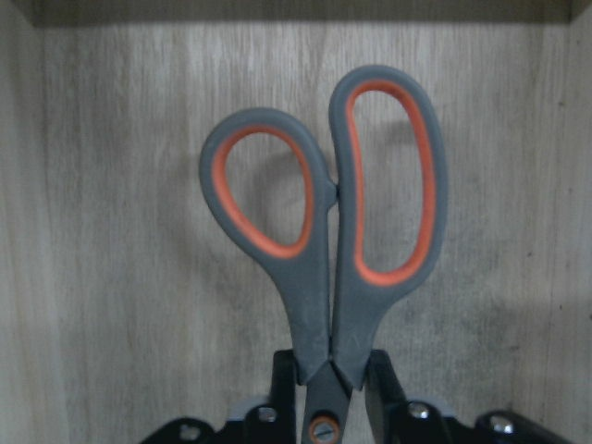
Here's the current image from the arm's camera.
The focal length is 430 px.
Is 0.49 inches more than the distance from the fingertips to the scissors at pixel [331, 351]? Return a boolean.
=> false
